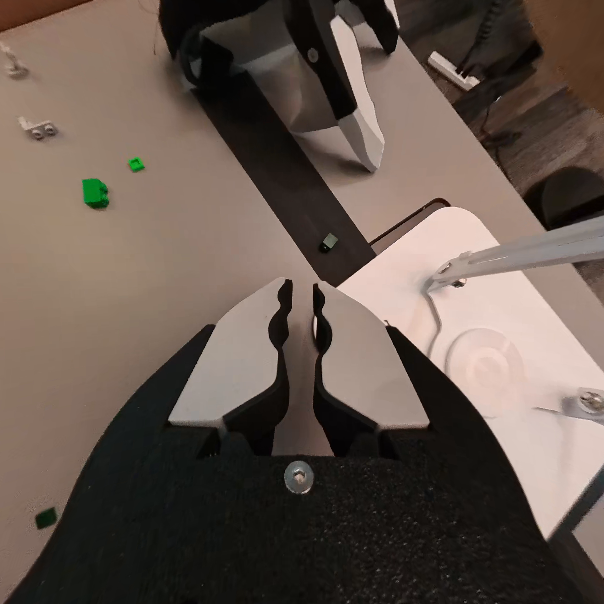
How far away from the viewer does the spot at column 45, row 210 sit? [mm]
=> 167 millimetres.
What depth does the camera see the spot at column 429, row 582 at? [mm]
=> 38 millimetres.
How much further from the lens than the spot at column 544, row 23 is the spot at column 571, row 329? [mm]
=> 144 millimetres.
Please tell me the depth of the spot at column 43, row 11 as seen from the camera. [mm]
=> 183 millimetres.
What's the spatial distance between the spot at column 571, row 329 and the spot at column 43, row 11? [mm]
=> 468 millimetres.
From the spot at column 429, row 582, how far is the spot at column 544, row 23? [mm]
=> 119 millimetres.
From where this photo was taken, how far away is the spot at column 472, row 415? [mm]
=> 65 millimetres.
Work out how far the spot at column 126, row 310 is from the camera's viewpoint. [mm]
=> 166 millimetres.
